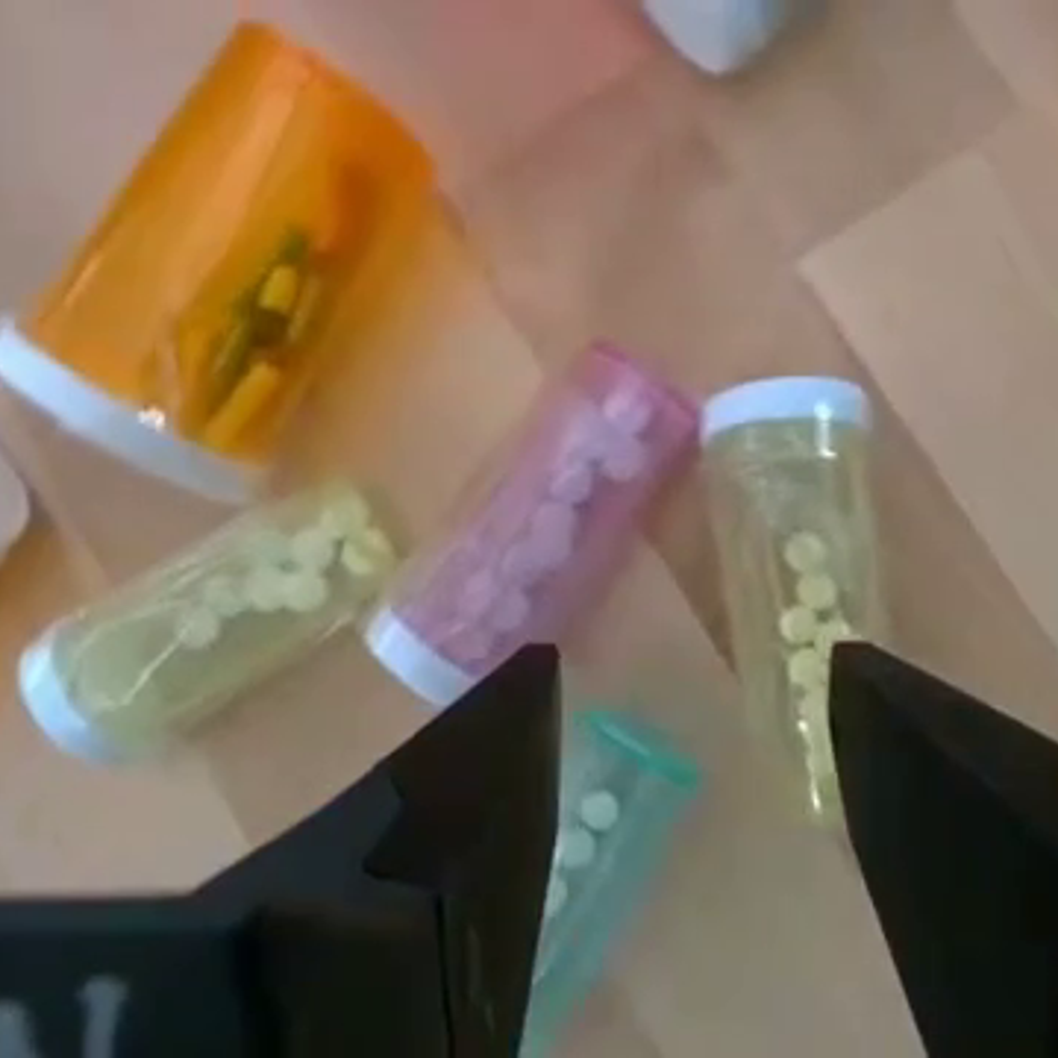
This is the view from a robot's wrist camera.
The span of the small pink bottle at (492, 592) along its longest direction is 6.5 centimeters.
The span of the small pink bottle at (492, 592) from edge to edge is 2.6 centimeters.
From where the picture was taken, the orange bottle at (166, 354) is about 15.1 centimeters away.
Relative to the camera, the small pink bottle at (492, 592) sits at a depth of 15.6 centimeters.
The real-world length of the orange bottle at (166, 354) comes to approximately 7.0 centimeters.
